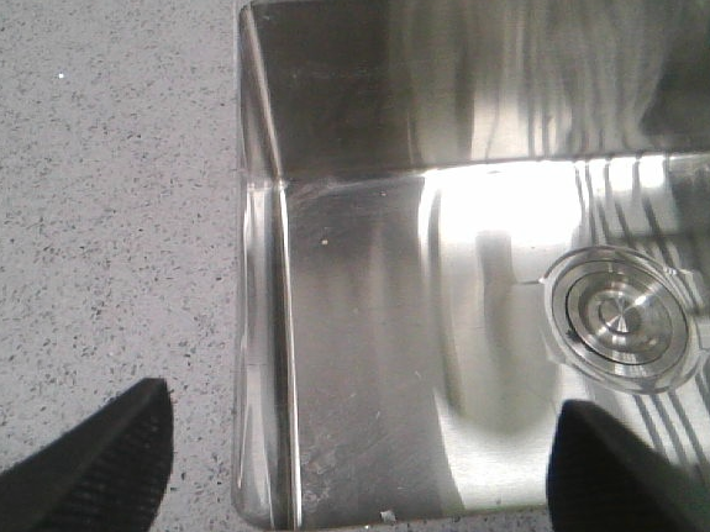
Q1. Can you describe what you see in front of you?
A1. I'm looking down at an empty, shiny stainless steel sink set into a grey counter with small dark specks. There is a round metal drain in the basin toward the right, and light reflects off the steel. Two dark, blurry shapes, probably my gripper's fingers, show at the bottom left and bottom right.

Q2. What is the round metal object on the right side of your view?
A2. A sink drain.

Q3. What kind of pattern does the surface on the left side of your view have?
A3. Small dark speckles on grey.

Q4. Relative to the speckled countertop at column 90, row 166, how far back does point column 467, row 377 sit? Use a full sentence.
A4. Measured from the camera, point column 467, row 377 sits behind the speckled countertop at column 90, row 166 by 6.2 inches.

